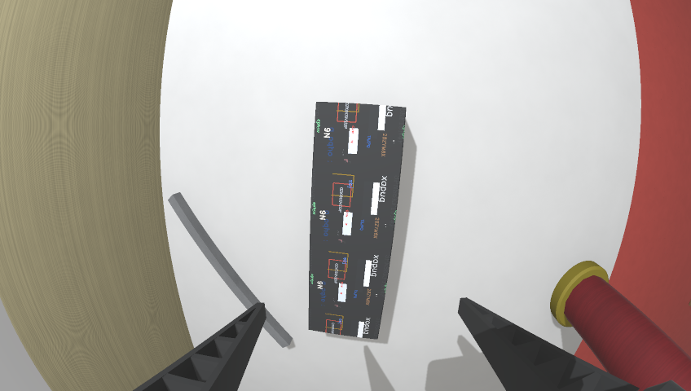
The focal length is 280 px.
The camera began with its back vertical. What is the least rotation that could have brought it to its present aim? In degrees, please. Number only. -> 75
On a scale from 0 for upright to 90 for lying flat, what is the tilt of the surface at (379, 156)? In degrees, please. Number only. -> 90
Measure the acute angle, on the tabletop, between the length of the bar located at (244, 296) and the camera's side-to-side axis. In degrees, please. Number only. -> 54
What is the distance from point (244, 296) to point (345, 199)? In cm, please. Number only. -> 18.4
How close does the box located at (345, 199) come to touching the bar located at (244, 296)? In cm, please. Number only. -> 6.3
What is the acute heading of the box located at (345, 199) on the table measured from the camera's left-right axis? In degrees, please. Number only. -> 86
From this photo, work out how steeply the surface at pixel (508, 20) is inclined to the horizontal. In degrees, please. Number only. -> 0
